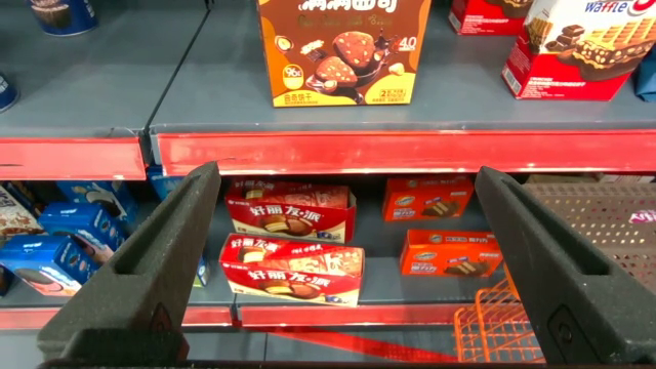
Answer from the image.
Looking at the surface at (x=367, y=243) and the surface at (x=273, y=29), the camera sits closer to the surface at (x=273, y=29).
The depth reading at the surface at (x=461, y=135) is 0.299 m.
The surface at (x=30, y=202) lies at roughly 0.598 m from the camera.
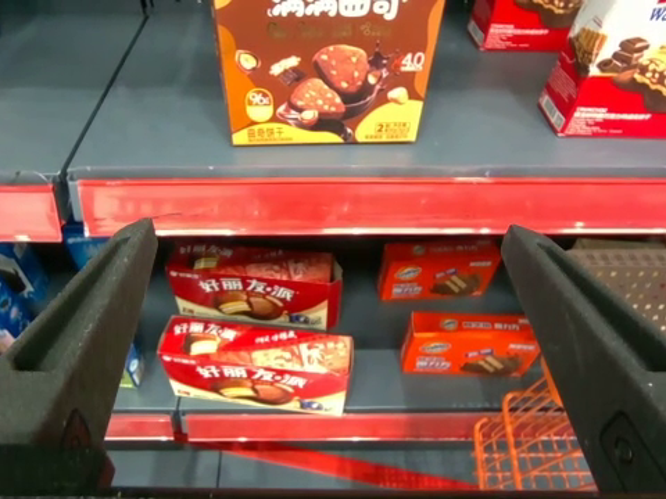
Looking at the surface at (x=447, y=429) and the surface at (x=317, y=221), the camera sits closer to the surface at (x=317, y=221).
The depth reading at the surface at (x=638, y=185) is 0.321 m.
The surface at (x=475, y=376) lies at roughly 0.643 m from the camera.
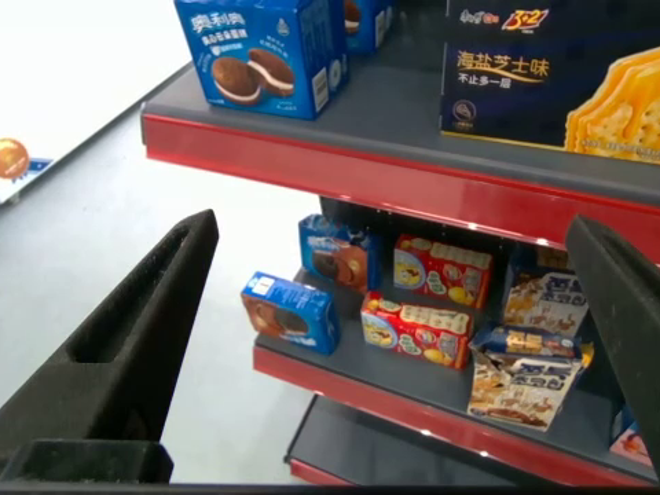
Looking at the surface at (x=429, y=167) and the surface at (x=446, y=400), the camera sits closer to the surface at (x=429, y=167).
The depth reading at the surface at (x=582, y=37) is 0.254 m.
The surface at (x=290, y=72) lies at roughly 0.341 m from the camera.
